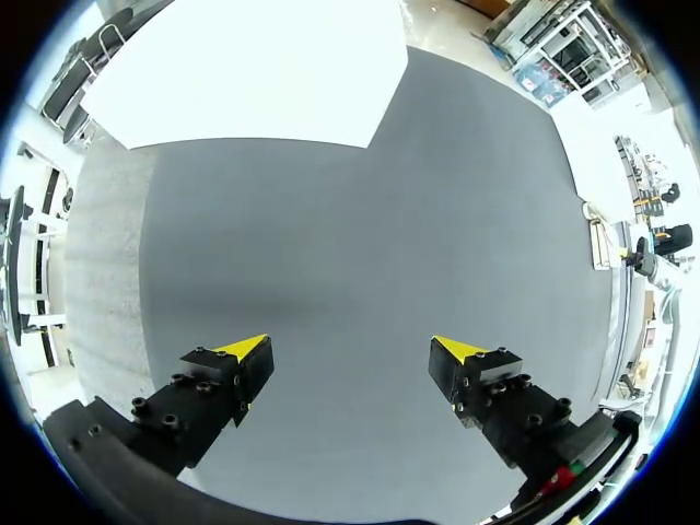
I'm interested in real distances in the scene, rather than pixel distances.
1. Any idea how far the spot at pixel (491, 354) is from the spot at pixel (324, 398)?
approx 21.4 cm
2. what is distance of the spot at pixel (491, 354) to the camera
Looks like 7.9 cm.
3. Camera-to-spot at pixel (226, 219) range?
The spot at pixel (226, 219) sits about 23.4 cm away.
4. Judge whether the spot at pixel (324, 398) lies more than 10 cm away from the camera. Yes or no?
Yes.
5. what is distance of the spot at pixel (319, 91) to the camera
The spot at pixel (319, 91) sits about 16.4 cm away.
6. Determine the distance from the spot at pixel (361, 401) to the spot at pixel (319, 91).
They're about 32.9 cm apart.
